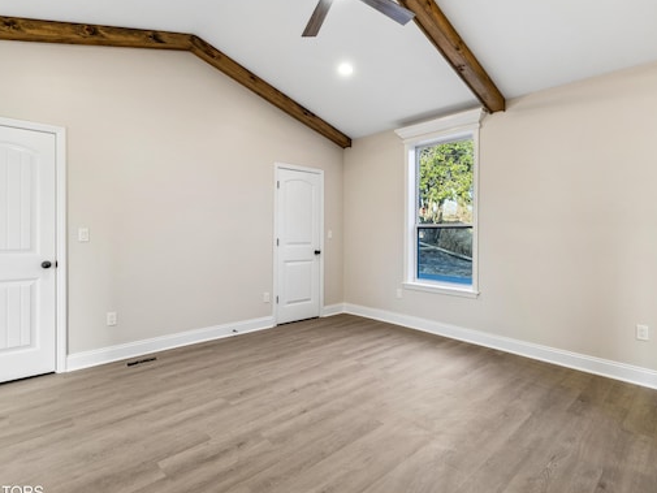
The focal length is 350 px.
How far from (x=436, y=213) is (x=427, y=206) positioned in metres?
0.18

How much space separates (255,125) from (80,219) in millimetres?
2194

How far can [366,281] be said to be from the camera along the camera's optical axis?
16.9 feet

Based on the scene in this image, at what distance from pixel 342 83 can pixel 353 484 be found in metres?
3.79

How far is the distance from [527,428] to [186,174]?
385 cm

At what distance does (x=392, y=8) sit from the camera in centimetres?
216

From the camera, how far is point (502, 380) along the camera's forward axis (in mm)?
2892

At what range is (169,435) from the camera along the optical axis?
220 cm

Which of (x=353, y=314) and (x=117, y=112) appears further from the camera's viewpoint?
(x=353, y=314)

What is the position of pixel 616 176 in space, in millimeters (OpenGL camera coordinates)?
(2464, 604, -2859)

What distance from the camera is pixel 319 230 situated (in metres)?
5.17

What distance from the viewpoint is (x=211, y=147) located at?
4073 mm

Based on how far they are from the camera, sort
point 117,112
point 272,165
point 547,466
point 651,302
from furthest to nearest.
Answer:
1. point 272,165
2. point 117,112
3. point 651,302
4. point 547,466

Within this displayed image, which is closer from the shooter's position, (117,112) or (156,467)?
(156,467)

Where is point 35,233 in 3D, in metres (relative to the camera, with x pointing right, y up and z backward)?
(-2.50, 0.12, -3.08)

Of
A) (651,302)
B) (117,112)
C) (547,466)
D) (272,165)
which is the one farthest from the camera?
(272,165)

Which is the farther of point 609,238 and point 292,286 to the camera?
point 292,286

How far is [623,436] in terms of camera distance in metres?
2.08

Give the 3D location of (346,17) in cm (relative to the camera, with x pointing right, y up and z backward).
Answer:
(17, 202, -302)

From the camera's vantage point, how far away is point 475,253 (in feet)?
12.7

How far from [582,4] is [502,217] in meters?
1.90

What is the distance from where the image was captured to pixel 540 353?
334 centimetres

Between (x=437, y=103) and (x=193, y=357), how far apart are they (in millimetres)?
3807
